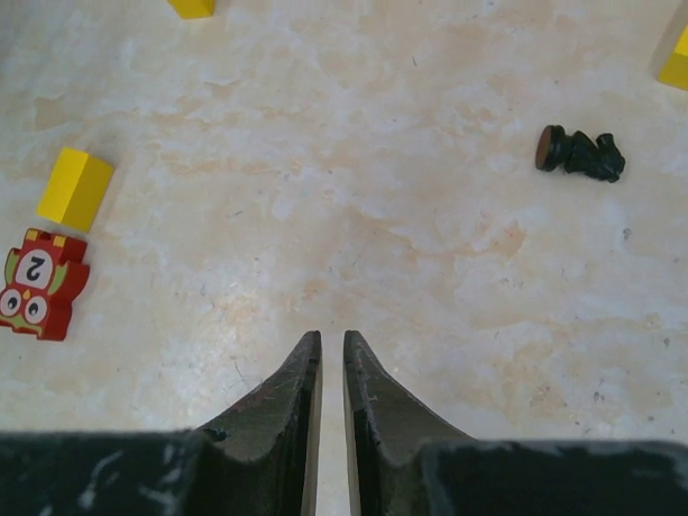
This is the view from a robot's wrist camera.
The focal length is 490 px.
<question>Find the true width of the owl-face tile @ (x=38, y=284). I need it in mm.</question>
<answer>Approx. 52 mm.</answer>
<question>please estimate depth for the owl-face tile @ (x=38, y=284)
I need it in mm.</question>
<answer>Approx. 317 mm.</answer>
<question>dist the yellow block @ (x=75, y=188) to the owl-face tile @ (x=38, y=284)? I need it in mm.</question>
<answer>Approx. 68 mm.</answer>
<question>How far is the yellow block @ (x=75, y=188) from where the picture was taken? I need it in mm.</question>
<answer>Approx. 319 mm.</answer>
